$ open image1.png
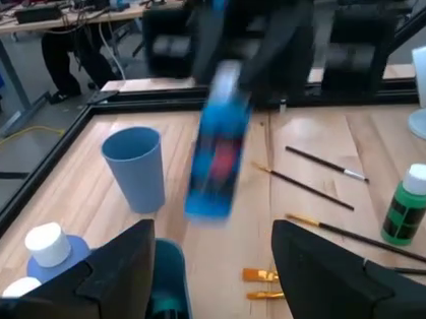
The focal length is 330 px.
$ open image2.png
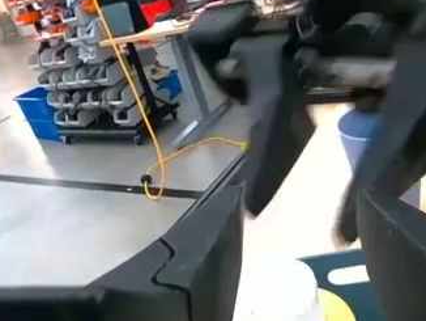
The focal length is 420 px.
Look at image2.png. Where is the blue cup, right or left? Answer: right
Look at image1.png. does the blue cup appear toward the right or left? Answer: left
